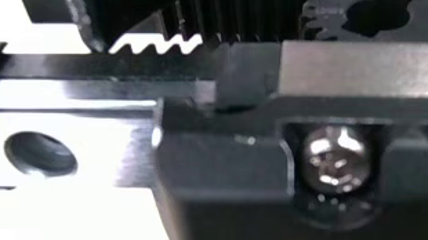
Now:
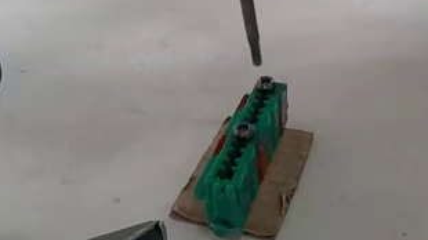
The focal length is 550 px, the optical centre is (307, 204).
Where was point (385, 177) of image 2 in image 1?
out of view
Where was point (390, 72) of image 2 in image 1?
out of view
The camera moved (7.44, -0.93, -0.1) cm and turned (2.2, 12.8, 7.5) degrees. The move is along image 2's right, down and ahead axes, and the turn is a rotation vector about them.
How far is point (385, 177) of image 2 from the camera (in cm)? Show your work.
In image 1: out of view, so can't triangulate
Depth ≈ 14.5 cm
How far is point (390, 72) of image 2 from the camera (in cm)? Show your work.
In image 1: out of view, so can't triangulate
Depth ≈ 18.0 cm
